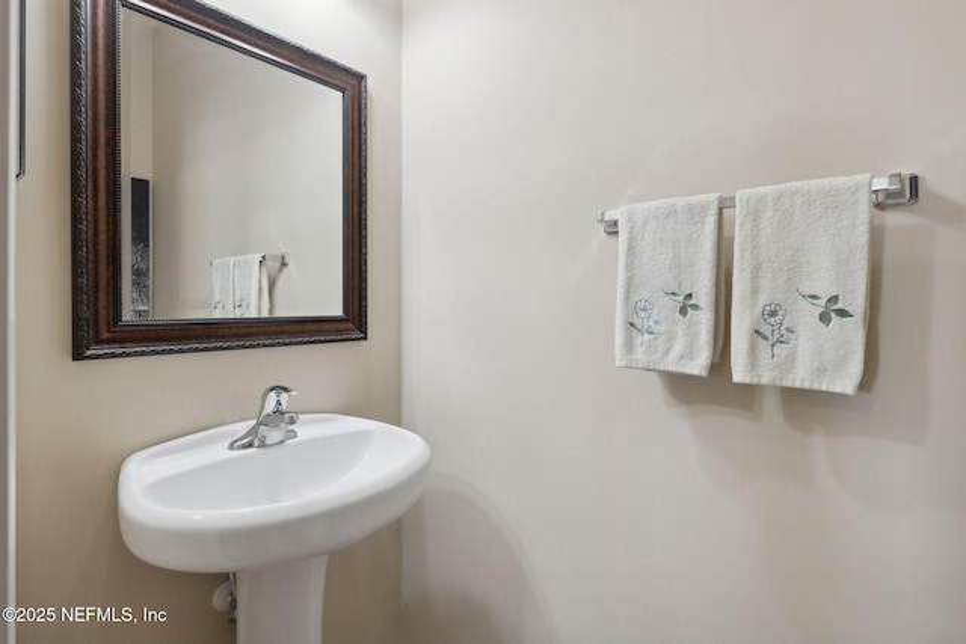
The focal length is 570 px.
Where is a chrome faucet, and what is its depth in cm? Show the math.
Location: (270, 421)
Edges: (243, 448), (293, 389)
Size in the image = sqrt((293 - 243)^2 + (448 - 389)^2) = 77 px
True size: about 13.9 cm
Depth = focal length * true size / size in the image = 570 * 13.9 / 77 = 102.9 cm
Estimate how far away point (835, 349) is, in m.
0.78
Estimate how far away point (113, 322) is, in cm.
91.4
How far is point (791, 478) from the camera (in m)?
0.87
